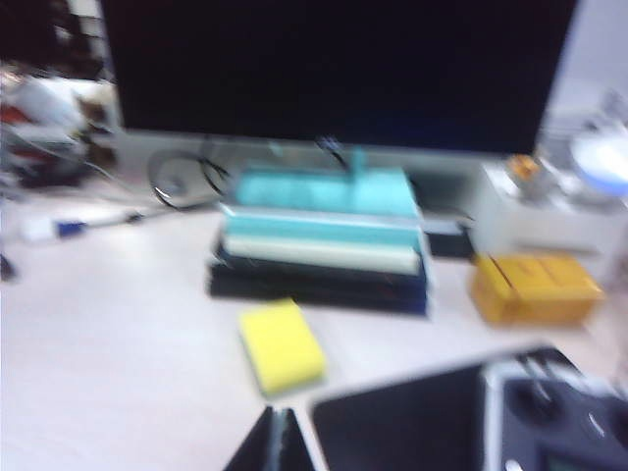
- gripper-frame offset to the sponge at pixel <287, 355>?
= left by 31 mm, then down by 262 mm, then forward by 290 mm
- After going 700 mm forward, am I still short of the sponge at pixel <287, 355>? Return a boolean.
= false
